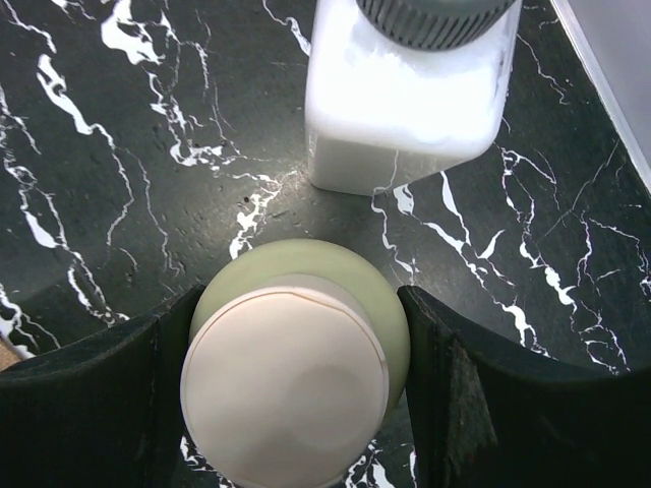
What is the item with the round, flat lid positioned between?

It is between the two black fingers of the gripper.

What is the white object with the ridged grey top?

It is a white plastic bottle with a grey screw cap.

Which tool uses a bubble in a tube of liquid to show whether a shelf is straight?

A spirit level

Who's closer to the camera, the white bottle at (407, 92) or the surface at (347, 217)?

the white bottle at (407, 92)

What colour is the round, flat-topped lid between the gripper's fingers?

Pale pink or peach

